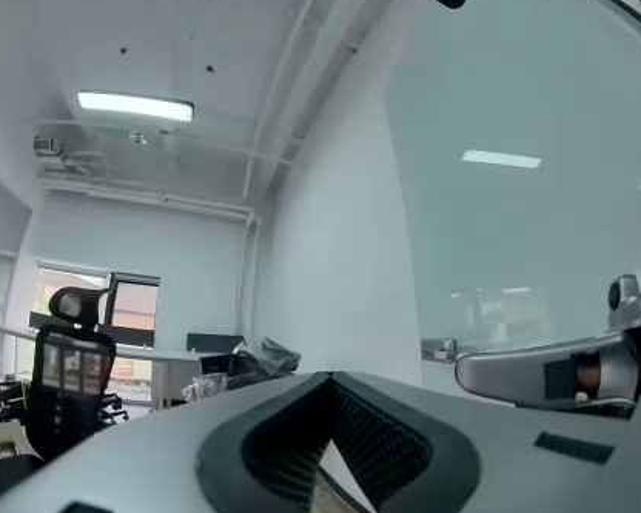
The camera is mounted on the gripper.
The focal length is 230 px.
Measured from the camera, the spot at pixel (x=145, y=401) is 2.50 metres away.
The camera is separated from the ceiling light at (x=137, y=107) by 1.65 metres.
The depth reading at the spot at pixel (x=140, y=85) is 2.08 metres.
